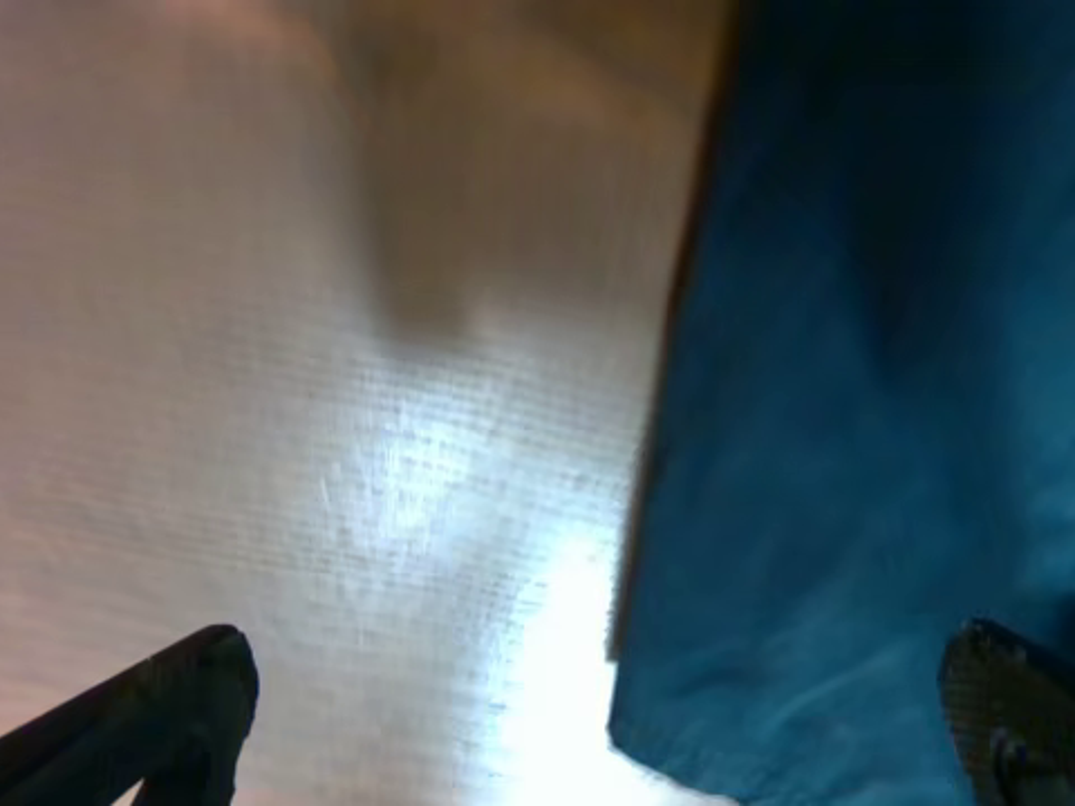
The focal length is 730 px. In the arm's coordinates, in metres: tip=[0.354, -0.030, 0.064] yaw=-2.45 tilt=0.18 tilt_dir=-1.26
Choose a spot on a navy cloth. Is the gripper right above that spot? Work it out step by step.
Navy cloth: at (986, 415)
Going straight down, the gripper lands at: (576, 457)
Error right in the image ≈ 0.095 m
Error up in the image ≈ 0.010 m
Image right, in the arm's axes = (cos(yaw), sin(yaw)) = (cos(-2.45), sin(-2.45)) = (-0.770, -0.638)
Image up, in the arm's axes = (-sin(yaw), cos(yaw)) = (0.638, -0.770)
Move = error right × image right + error up × image up = 0.095 × (-0.770, -0.638) + 0.010 × (0.638, -0.770) = (-0.067, -0.068) m
Target = tip + move = (0.354, -0.030) + (-0.067, -0.068) = (0.287, -0.098) m
Distance to move = √((-0.067)² + (-0.068)²) = 0.095 m
Lined up (within 0.02 m)? 0.095 ≥ 0.02, so no
